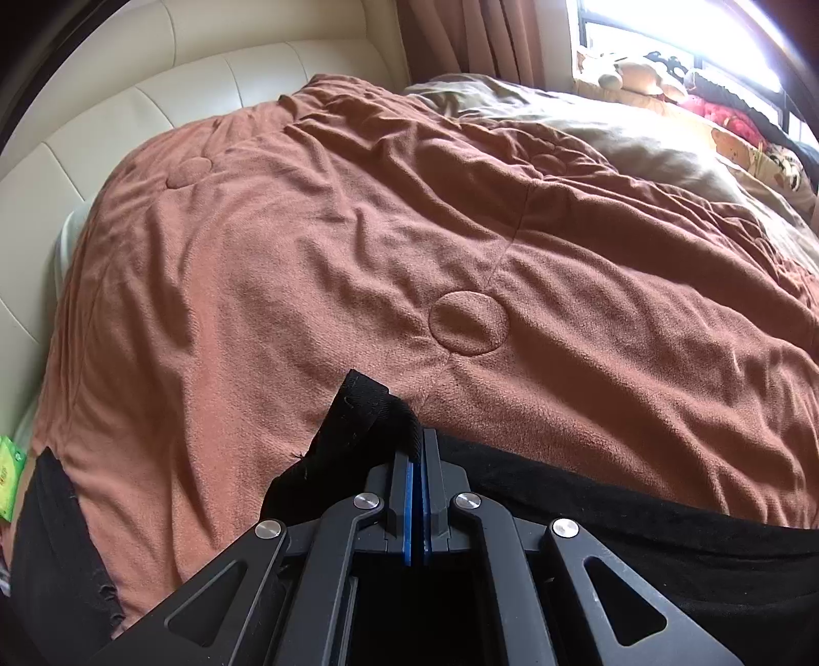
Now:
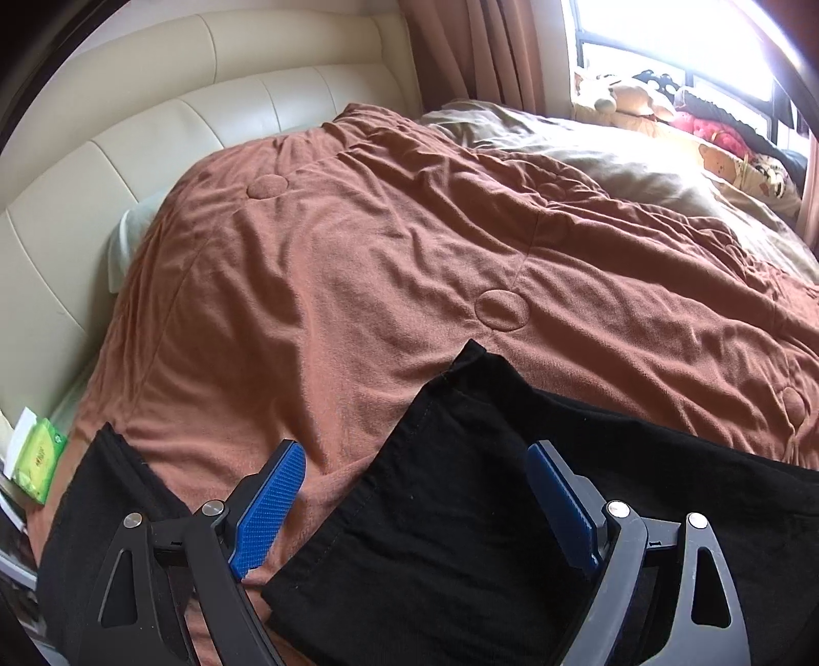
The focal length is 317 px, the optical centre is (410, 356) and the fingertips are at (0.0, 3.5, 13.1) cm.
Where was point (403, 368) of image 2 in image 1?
[318, 410]
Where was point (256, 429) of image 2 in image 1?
[158, 474]
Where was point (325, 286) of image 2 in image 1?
[233, 293]
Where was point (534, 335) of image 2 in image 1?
[513, 362]
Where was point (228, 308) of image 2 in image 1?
[130, 326]
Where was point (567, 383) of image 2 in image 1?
[557, 443]
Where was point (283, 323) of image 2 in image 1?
[176, 346]
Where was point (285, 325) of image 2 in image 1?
[178, 349]
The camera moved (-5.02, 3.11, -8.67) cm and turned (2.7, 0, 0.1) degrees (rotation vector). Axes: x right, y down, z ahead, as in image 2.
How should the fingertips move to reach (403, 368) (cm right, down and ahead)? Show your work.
In image 1: (318, 410)
Lens distortion: small
Without the rotation = (318, 410) rotated by (-2.7, 0, -0.1) degrees = (317, 426)
Parallax in x = 317 - 403 = -86 px
Pixels from centre = 317 - 410 = -93 px
Depth = (focal length * move right - pixels from centre * move ahead) / parallax = (317 * (-5.02) - (-93) * (-8.67)) / (-86) = (-1591.34 - 806.31) / (-86) = -2397.65 / (-86) = 27.9 cm
Right of the camera = (x - centre x) * depth / focal length = (403 - 410) * 27.9 / 317 = -0.6 cm
Down from the camera = (y - centre y) * depth / focal length = (368 - 356) * 27.9 / 317 = 1.1 cm
Offset = (right, down, depth) - fingertips = (-0.6, 1.1, 27.9) - (0.0, 3.5, 13.1) = (-0.6, -2.4, 14.8) cm
Between the fingers? no
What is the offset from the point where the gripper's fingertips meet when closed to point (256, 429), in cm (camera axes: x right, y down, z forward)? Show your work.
In image 1: (158, 474)
Lens distortion: too large to triangulate
Depth by eye ≈ 24.5 cm
Right of the camera ≈ -13.2 cm
Down from the camera ≈ 6.3 cm
Offset = (right, down, depth) - fingertips = (-13.2, 6.3, 24.5) - (0.0, 3.5, 13.1) = (-13.2, 2.8, 11.4) cm
Between the fingers? no
